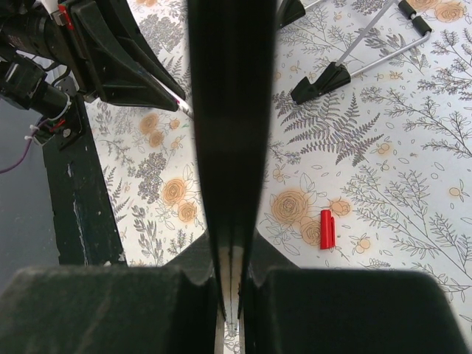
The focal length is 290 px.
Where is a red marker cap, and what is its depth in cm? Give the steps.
Pixel: (328, 237)
Endpoints: (327, 210), (327, 248)
Size in pixels = 248 - 210 = 38 px
Real size ≈ 4.0 cm
Depth = focal length * real size / size in pixels = 290 * 4.0 / 38 = 30.5 cm
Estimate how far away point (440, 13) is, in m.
0.344
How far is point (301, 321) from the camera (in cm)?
3.0
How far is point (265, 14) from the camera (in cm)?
3.9
